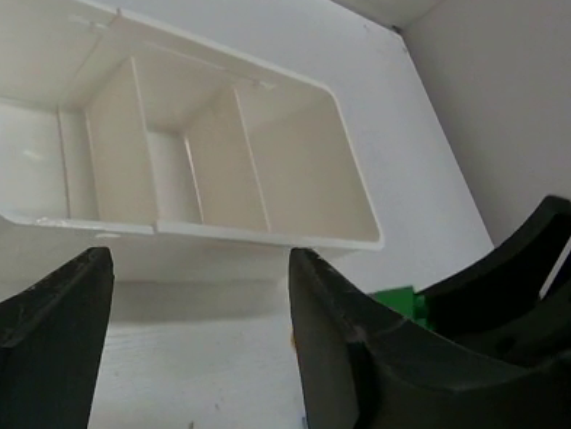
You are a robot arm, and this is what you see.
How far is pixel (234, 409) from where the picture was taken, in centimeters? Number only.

37.7

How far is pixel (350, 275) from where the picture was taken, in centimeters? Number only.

53.5

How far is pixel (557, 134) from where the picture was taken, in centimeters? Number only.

79.5

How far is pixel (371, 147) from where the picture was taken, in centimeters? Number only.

67.3

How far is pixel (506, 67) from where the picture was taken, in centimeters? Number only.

84.3

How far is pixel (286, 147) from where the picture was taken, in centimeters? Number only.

47.4

